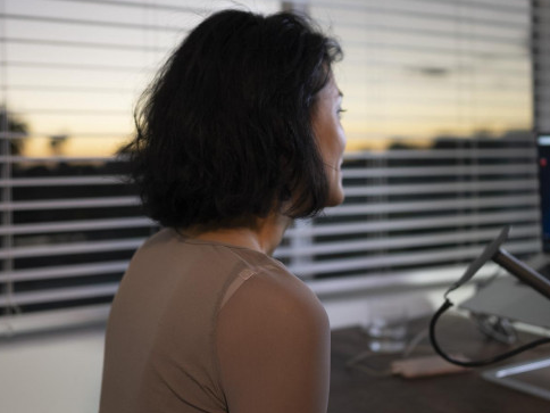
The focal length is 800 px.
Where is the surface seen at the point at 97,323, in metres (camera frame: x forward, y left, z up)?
(1.83, 0.40, -0.26)

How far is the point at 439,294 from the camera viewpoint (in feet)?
7.77

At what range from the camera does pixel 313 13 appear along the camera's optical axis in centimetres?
213

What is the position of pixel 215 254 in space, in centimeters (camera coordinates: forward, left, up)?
(103, 8, -6)

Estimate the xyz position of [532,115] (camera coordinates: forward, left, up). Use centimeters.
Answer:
(262, -85, 30)

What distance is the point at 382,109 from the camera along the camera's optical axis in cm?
225

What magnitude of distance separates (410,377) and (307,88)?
32.1 inches

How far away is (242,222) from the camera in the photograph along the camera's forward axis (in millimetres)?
1108

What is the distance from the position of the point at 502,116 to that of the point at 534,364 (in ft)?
3.39

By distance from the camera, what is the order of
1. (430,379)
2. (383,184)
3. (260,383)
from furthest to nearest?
(383,184) > (430,379) > (260,383)

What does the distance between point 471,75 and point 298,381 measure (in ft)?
5.78

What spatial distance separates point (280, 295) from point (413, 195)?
1.51m

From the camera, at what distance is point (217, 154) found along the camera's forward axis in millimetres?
1069

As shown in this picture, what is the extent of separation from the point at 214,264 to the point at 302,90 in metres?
0.28

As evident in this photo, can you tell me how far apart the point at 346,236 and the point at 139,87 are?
2.44ft

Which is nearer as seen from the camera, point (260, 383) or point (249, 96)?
point (260, 383)

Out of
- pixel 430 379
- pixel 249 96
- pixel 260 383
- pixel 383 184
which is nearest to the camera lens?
pixel 260 383

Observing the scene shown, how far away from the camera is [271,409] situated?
905 mm

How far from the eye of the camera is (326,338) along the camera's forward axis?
0.94 metres

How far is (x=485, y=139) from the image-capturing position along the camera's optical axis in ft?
8.26

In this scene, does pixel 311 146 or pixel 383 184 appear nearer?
pixel 311 146

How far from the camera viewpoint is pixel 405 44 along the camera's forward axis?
7.56 ft

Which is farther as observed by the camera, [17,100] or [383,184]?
[383,184]
